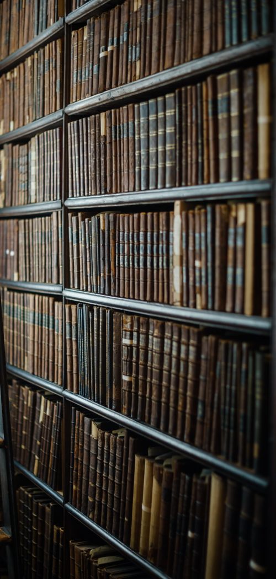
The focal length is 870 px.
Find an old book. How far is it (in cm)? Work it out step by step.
Pixel: (137, 502)
Edges: (134, 549), (140, 455)
Size in the image = √((140 − 134)² + (549 − 455)²) = 94 px
True size ≈ 24.6 cm
Distance = focal length × true size ÷ size in the image = 870 × 24.6 ÷ 94 = 227.7 cm
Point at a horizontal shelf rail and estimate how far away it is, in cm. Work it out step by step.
Pixel: (175, 313)
Edges: (62, 292), (269, 327)
Size in the image = √((269 − 62)² + (327 − 292)²) = 210 px
True size ≈ 50.2 cm
Distance = focal length × true size ÷ size in the image = 870 × 50.2 ÷ 210 = 208.0 cm
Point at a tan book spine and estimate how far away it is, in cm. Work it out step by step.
Pixel: (264, 121)
Edges: (264, 64), (264, 177)
Size in the image = 177 − 64 = 113 px
True size ≈ 24.4 cm
Distance = focal length × true size ÷ size in the image = 870 × 24.4 ÷ 113 = 187.9 cm
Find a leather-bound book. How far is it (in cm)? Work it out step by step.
Pixel: (261, 410)
Edges: (259, 472), (262, 352)
Size in the image = √((262 − 259)² + (472 − 352)²) = 120 px
True size ≈ 25.8 cm
Distance = focal length × true size ÷ size in the image = 870 × 25.8 ÷ 120 = 187.1 cm
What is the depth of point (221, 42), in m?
1.966
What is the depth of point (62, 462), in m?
2.686
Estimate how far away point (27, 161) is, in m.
2.886
